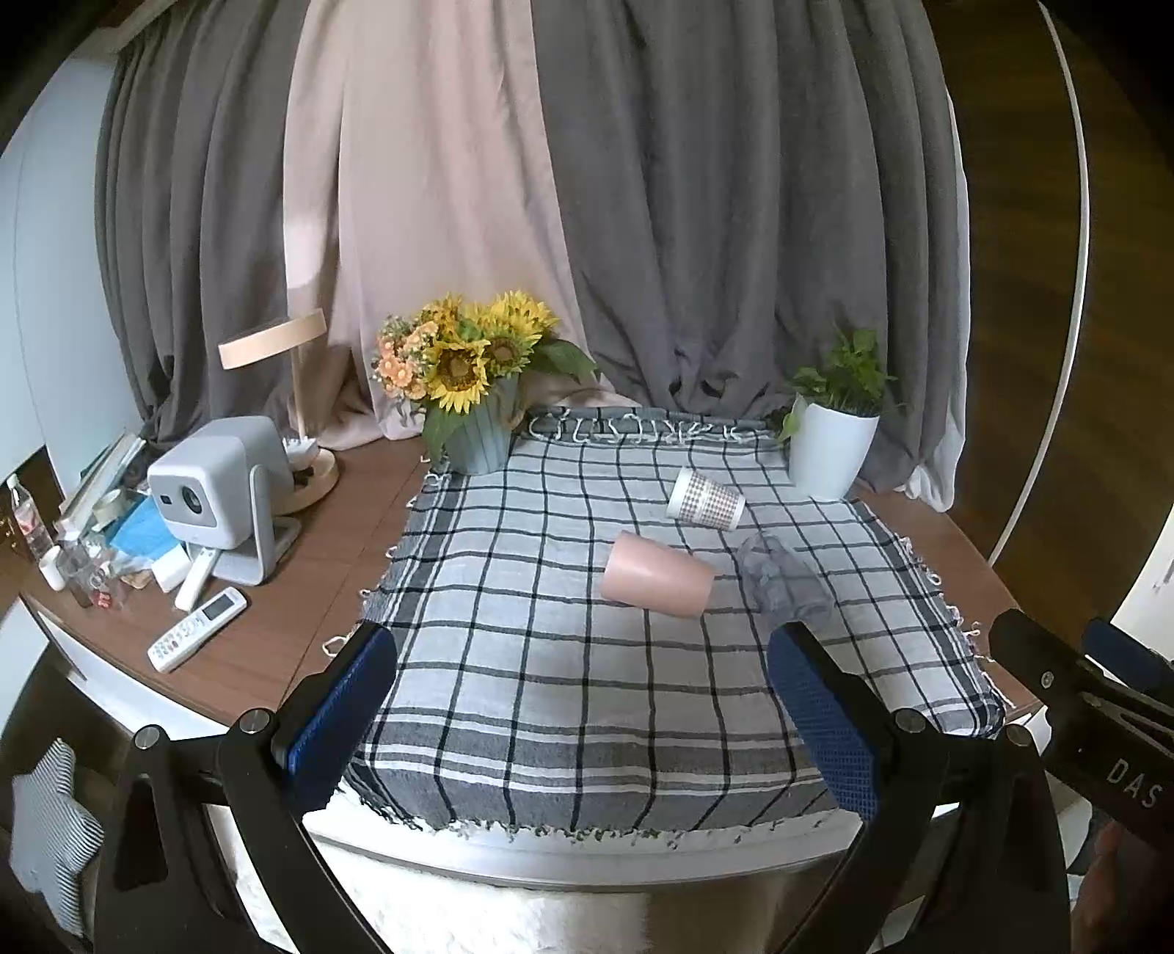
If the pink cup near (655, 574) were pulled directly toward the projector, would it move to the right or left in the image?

left

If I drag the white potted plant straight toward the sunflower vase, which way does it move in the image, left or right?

left

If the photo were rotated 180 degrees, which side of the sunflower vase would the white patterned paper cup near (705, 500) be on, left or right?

left

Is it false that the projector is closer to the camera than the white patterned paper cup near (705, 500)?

no

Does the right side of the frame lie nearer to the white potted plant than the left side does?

yes

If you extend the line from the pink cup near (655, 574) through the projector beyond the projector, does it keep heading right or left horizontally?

left

